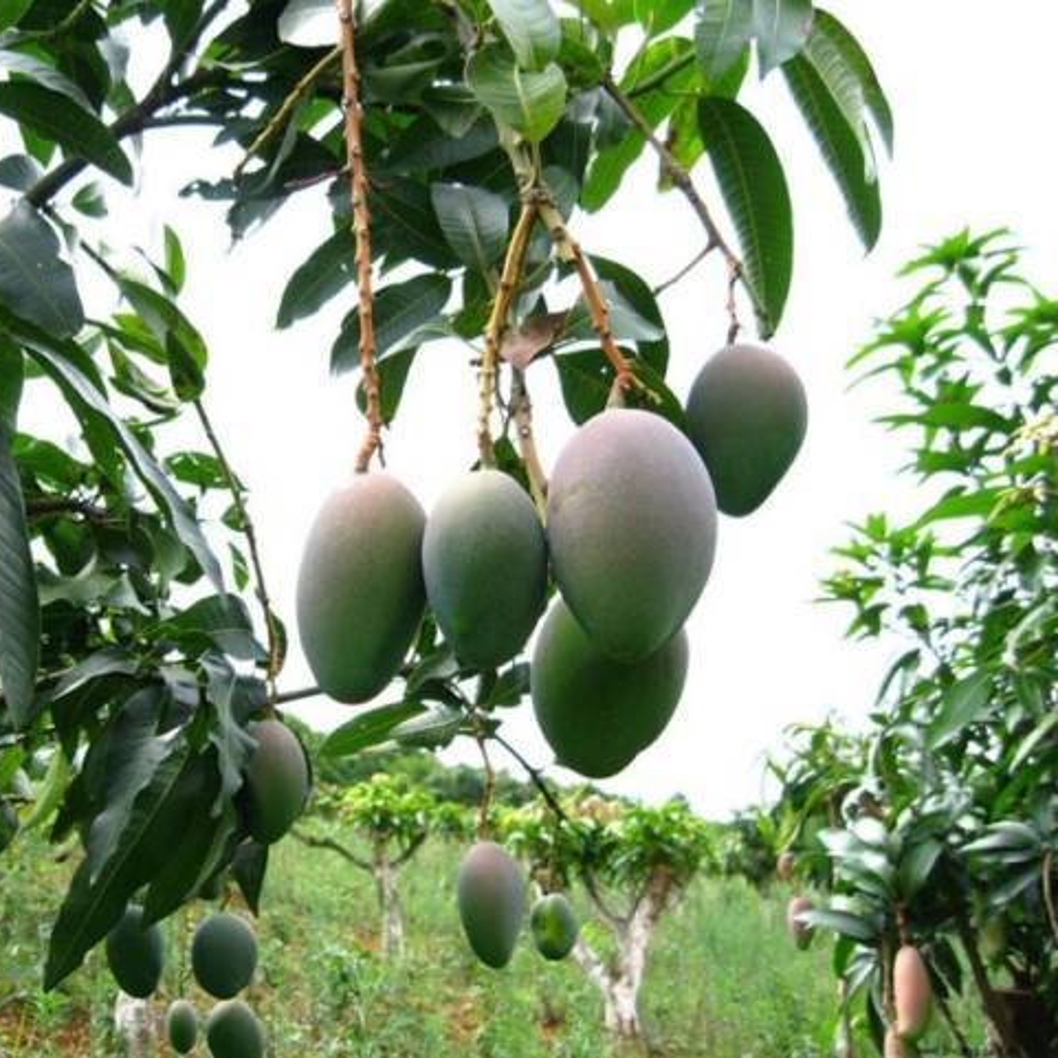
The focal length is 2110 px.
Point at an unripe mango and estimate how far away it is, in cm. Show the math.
Location: (630, 531)
Opposite edges: (627, 410), (634, 660)
Size in the image = √((634 - 627)² + (660 - 410)²) = 250 px
Actual size ≈ 11.5 cm
Depth = focal length × actual size / size in the image = 2110 × 11.5 / 250 = 97.1 cm
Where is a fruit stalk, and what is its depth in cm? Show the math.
Location: (500, 324)
Opposite edges: (482, 465), (524, 203)
Size in the image = √((524 - 482)² + (465 - 203)²) = 265 px
Actual size ≈ 12.6 cm
Depth = focal length × actual size / size in the image = 2110 × 12.6 / 265 = 100.3 cm
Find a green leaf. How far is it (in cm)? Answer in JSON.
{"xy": [1, 548], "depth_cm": 135.0}
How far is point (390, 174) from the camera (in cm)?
134.6
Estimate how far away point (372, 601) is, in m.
1.01
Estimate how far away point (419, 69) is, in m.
1.31
